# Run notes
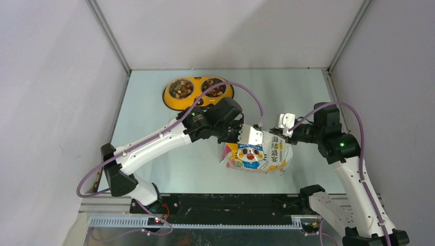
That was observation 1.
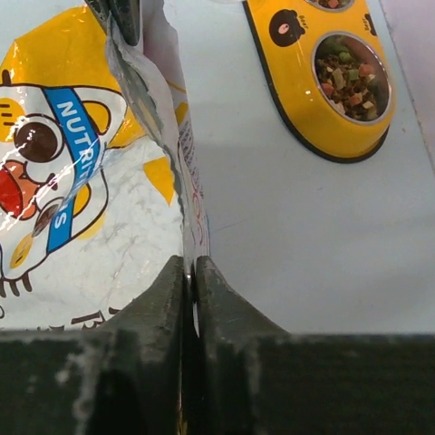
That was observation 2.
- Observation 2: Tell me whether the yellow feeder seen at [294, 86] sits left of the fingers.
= No.
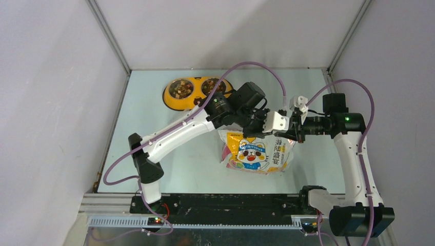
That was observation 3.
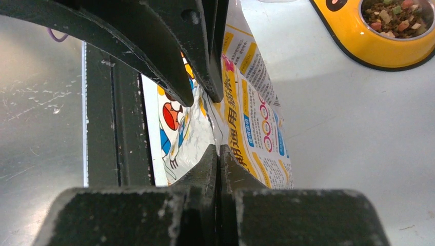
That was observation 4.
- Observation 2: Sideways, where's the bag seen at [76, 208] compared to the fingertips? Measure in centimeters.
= left 5.4
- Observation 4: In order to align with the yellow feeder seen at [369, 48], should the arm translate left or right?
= right
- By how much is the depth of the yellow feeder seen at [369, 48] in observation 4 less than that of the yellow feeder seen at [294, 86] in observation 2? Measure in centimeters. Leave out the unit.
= 7.8
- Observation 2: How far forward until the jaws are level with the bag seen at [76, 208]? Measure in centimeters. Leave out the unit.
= 4.2
